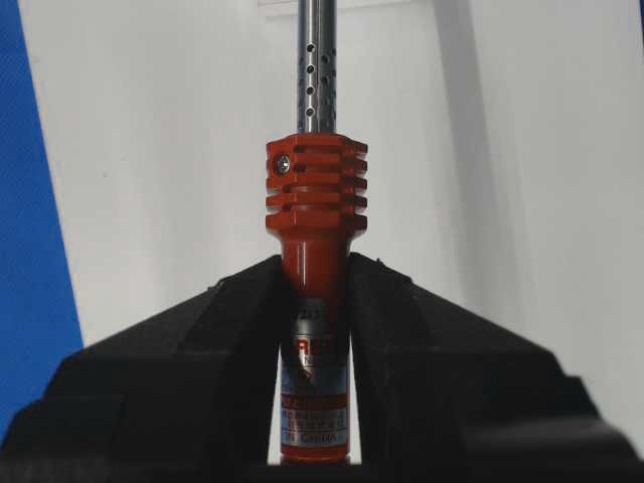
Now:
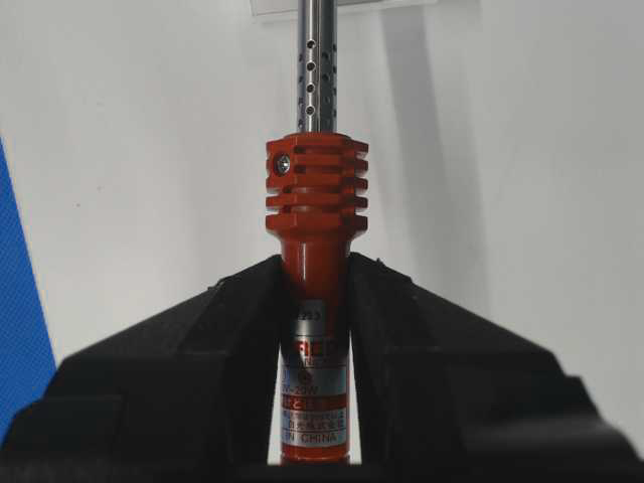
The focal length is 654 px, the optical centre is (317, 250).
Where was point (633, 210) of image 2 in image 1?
[596, 179]
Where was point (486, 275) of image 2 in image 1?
[470, 237]
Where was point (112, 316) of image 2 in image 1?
[137, 278]
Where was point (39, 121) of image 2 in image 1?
[80, 103]
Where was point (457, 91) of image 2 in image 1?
[439, 75]
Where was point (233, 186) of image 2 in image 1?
[247, 159]
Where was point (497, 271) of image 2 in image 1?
[479, 234]
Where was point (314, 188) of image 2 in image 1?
moved
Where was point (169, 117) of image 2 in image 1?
[192, 99]
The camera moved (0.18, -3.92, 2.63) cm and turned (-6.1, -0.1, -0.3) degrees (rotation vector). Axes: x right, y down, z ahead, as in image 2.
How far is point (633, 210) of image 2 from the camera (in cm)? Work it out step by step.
Same point in image 1: (596, 179)
Lens distortion: small
Without the rotation = (596, 179) rotated by (6.1, 0.1, 0.3) degrees = (603, 109)
Parallax in y = 109 - 210 = -101 px
Pixels from centre = 109 - 250 = -141 px
Depth = (focal length * move down - pixels from centre * move ahead) / parallax = (654 * (-3.92) - (-141) * 2.63) / (-101) = (-2563.68 - (-370.83)) / (-101) = -2192.85 / (-101) = 21.7 cm
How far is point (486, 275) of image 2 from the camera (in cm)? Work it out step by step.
Same point in image 1: (470, 237)
Lens distortion: small
Without the rotation = (470, 237) rotated by (6.1, 0.1, 0.3) degrees = (473, 168)
Parallax in y = 168 - 275 = -107 px
Pixels from centre = 168 - 250 = -82 px
Depth = (focal length * move down - pixels from centre * move ahead) / parallax = (654 * (-3.92) - (-82) * 2.63) / (-107) = (-2563.68 - (-215.66)) / (-107) = -2348.02 / (-107) = 21.9 cm
